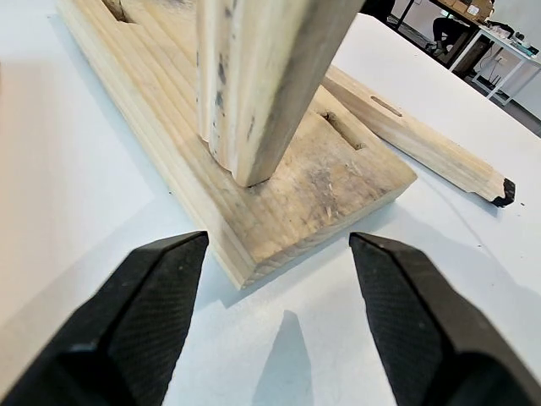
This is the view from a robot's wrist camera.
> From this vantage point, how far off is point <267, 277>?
5.1 in.
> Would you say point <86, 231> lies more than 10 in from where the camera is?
Nope.
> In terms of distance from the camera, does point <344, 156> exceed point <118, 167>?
Yep.
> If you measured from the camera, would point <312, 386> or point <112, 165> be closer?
Point <312, 386>.
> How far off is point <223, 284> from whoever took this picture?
4.7 in.
